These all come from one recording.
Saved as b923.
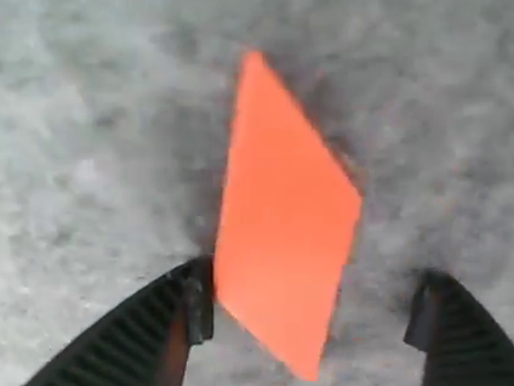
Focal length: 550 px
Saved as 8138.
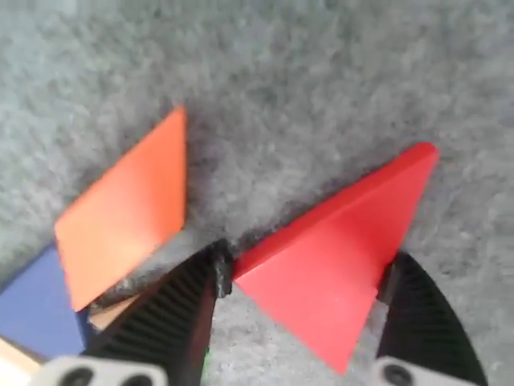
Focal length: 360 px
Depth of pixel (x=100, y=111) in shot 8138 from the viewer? 4 in
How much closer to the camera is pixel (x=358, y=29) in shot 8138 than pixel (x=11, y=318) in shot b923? 2 in
